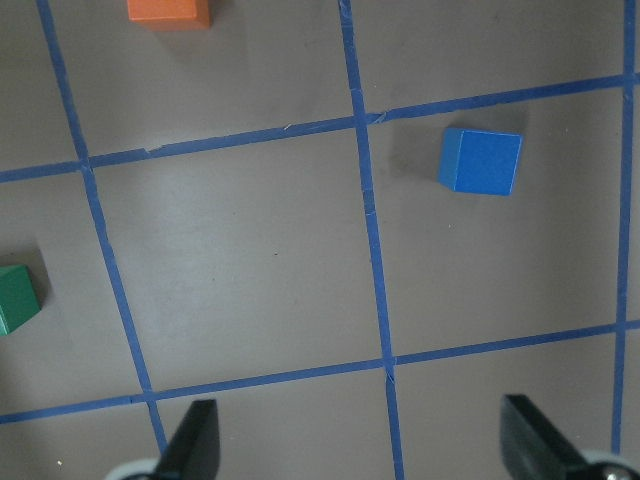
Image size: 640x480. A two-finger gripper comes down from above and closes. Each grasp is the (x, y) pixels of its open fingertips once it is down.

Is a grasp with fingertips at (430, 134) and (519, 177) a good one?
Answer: Yes

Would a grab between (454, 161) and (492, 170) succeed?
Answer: No

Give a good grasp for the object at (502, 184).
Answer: [[460, 206], [488, 110]]

